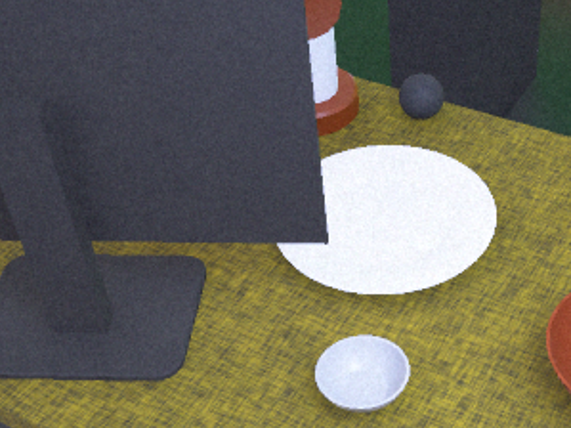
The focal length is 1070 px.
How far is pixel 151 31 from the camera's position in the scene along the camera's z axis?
88.2 centimetres

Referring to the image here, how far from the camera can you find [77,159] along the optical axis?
3.229 ft

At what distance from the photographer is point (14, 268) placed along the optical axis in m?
1.19

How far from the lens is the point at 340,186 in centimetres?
124.0

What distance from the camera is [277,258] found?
1.17m

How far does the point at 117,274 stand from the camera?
1162 mm

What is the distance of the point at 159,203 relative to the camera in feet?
3.31

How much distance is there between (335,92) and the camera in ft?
4.36

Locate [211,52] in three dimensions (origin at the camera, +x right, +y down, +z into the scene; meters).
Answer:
(-0.060, -0.132, 0.888)

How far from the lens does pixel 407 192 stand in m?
1.23

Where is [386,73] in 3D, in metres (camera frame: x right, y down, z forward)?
(0.274, -0.381, 2.892)
